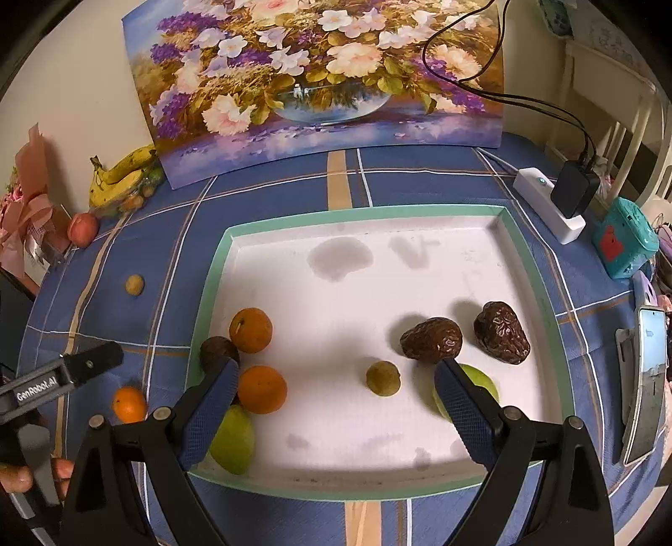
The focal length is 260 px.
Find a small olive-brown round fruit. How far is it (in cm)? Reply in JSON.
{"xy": [383, 380], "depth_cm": 16.0}
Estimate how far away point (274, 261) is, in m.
0.25
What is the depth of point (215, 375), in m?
0.09
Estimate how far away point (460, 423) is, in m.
0.08
